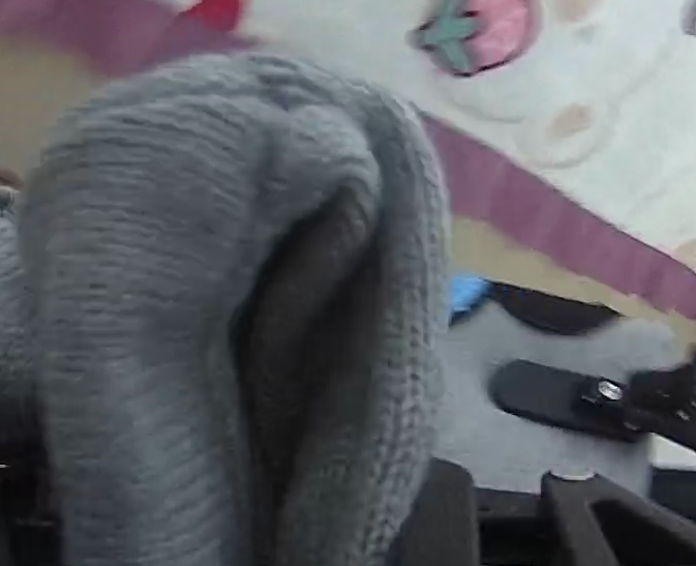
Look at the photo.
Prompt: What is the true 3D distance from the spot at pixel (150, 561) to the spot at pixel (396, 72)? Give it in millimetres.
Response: Roughly 398 mm.

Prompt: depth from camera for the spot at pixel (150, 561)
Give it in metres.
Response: Roughly 0.076 m.

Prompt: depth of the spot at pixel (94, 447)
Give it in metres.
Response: Roughly 0.078 m.

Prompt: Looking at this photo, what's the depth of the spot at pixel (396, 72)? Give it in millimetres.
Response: Roughly 441 mm.

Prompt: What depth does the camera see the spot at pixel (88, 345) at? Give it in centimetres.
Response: Roughly 7.7 cm.

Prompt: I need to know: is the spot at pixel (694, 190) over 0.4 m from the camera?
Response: Yes.

